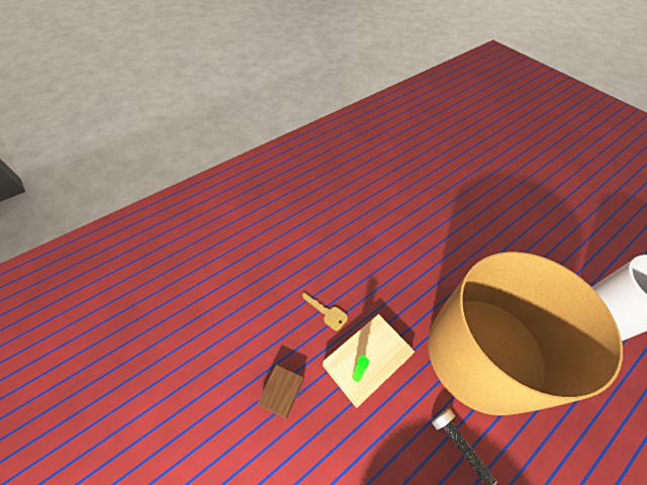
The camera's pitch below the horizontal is 56 degrees.
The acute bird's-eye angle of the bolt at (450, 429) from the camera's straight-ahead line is 34 degrees.
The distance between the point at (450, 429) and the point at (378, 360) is 7.6 centimeters.
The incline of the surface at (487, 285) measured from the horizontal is 89 degrees.
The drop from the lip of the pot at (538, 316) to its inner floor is 8.8 centimeters.
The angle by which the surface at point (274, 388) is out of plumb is 90 degrees.
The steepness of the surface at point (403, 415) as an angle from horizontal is 0 degrees.
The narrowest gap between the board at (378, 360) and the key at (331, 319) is 1.6 centimeters.
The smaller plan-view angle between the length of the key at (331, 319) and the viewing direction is 52 degrees.
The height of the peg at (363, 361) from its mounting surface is 4.9 centimeters.
